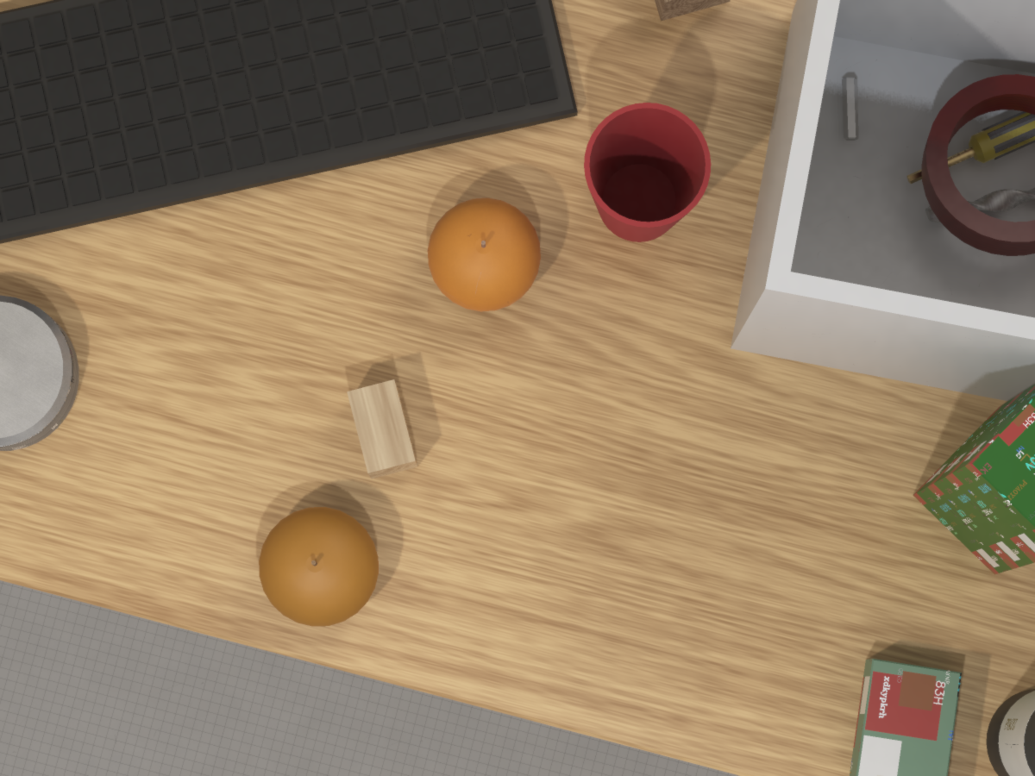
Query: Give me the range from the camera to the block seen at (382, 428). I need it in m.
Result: 1.52 meters, roughly.
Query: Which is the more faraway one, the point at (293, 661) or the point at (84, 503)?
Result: It would be the point at (293, 661).
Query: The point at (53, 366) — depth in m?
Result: I'd estimate 1.53 meters.
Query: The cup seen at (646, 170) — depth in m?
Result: It's roughly 1.57 meters from the lens.
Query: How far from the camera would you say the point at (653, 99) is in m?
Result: Estimated at 1.58 meters.
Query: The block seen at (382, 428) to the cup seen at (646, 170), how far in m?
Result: Around 0.22 meters, point to point.
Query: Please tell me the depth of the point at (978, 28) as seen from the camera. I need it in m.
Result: I'd estimate 1.51 meters.
